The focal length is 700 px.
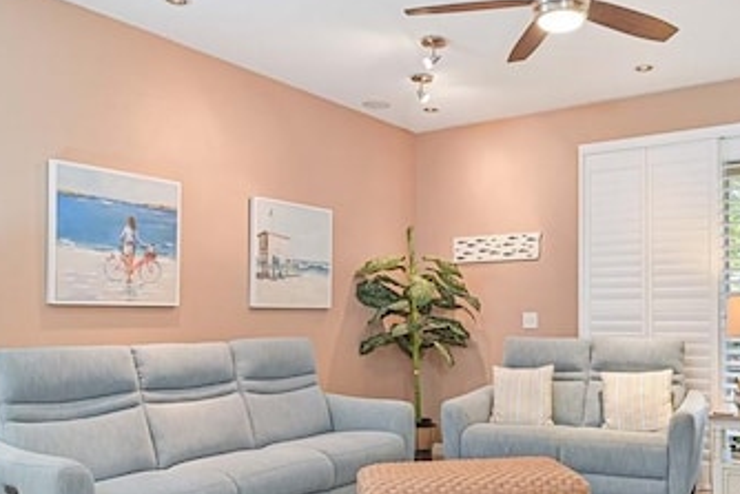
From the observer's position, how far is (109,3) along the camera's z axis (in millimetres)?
4030

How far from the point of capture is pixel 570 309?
5.26 metres

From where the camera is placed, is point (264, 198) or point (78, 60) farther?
point (264, 198)

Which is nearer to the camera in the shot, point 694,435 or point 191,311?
point 694,435

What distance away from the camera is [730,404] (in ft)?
14.3

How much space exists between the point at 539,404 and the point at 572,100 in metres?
2.33

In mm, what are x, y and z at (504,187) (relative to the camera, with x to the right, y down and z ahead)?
(1111, -479, 5734)

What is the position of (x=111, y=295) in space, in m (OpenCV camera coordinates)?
(-1.38, 0.29, 4.03)

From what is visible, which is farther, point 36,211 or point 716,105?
point 716,105

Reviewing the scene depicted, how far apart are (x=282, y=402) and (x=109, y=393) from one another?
1044 mm

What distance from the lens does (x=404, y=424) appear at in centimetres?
427

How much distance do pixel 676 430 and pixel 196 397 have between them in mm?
2691

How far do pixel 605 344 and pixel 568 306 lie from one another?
0.68 m

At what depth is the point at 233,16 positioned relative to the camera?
410cm

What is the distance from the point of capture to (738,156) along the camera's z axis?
458cm

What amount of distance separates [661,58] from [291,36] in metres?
2.27

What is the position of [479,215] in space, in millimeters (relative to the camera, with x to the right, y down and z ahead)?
(932, -249, 5861)

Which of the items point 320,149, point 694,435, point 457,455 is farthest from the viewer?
point 320,149

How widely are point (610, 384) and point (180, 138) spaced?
3.07 metres

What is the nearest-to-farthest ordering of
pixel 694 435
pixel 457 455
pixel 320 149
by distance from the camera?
1. pixel 694 435
2. pixel 457 455
3. pixel 320 149

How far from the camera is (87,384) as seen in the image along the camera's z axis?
354 centimetres

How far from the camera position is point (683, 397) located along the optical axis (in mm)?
4339

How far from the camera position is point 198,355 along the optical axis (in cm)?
405
